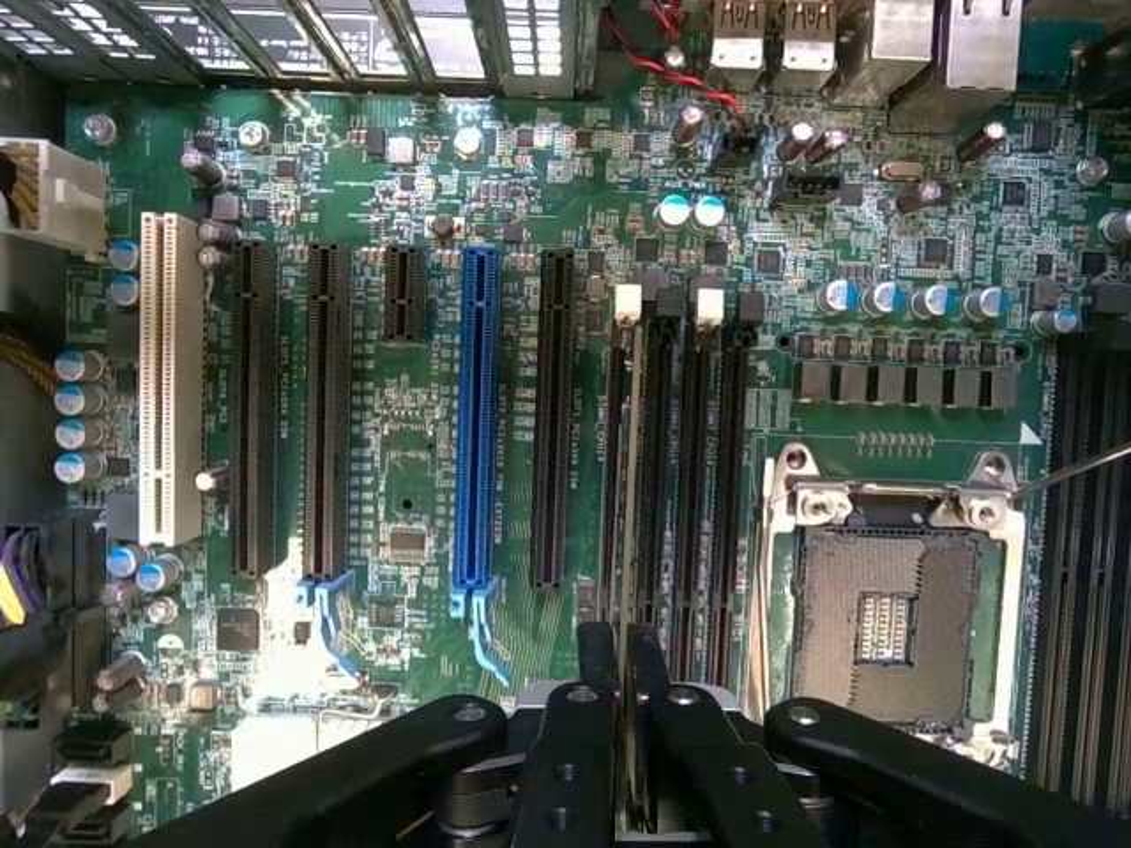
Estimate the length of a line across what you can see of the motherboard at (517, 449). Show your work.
Physical span ≈ 26.7 cm
Opposite edges: (80, 458), (1049, 439)
Apparent span = √((1049 − 80)² + (458 − 439)²) = 969 px
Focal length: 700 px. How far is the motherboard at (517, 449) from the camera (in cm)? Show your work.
Depth = focal length × physical span / apparent span = 700 × 26.7 / 969 = 19.3 cm
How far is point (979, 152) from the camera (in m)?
0.183
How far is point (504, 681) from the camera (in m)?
0.180
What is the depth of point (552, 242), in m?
0.191
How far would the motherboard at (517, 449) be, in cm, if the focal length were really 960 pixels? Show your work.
Depth = focal length × physical span / apparent span = 960 × 26.7 / 969 = 26.5 cm
